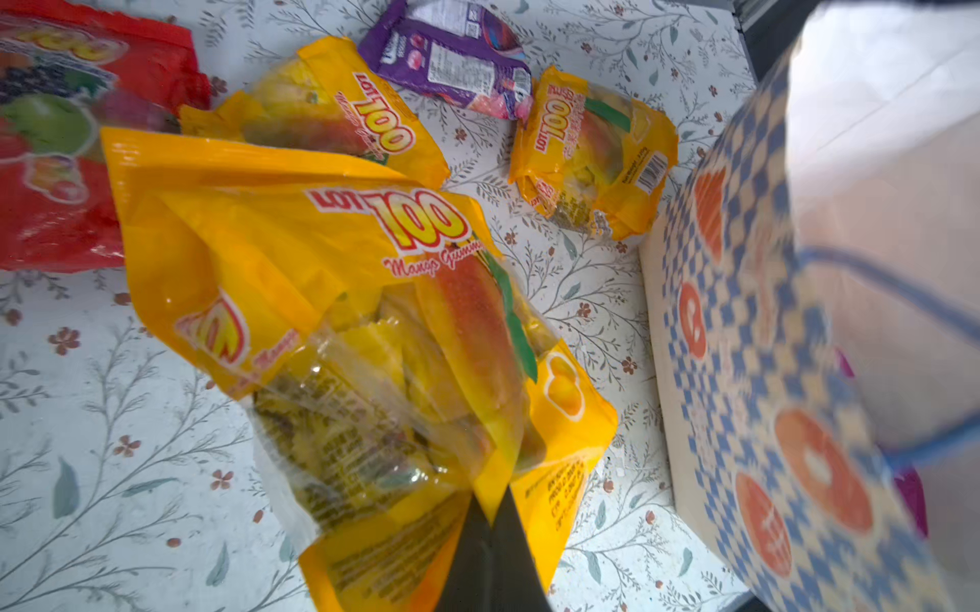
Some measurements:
Input: If you tore the picture into two strips with a vertical tear separating the purple packet @ (440, 47) from the yellow mango gummy packet @ (593, 158), which strip would the purple packet @ (440, 47) be on, the right or left strip?
Output: left
Input: From the camera's view, the purple packet @ (440, 47) is on which side of the yellow mango gummy packet @ (593, 158): right or left?
Output: left
